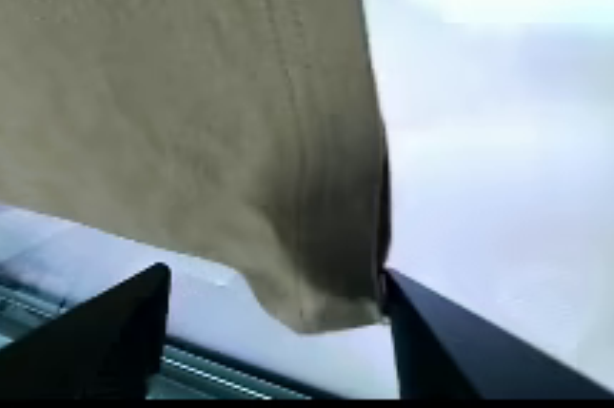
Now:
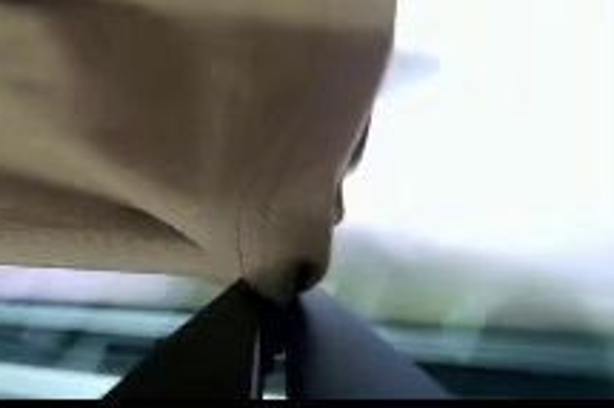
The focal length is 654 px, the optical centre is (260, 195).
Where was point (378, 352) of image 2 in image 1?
on the gripper
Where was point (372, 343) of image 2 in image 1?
on the gripper
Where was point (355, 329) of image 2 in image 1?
on the gripper
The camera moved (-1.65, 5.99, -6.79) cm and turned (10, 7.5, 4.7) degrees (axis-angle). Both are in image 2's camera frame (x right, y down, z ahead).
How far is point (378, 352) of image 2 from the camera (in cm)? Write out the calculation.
In image 1: it moves with the camera, so can't triangulate
Depth ≈ 15.7 cm
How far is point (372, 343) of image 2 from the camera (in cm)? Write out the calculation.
In image 1: it moves with the camera, so can't triangulate
Depth ≈ 16.2 cm
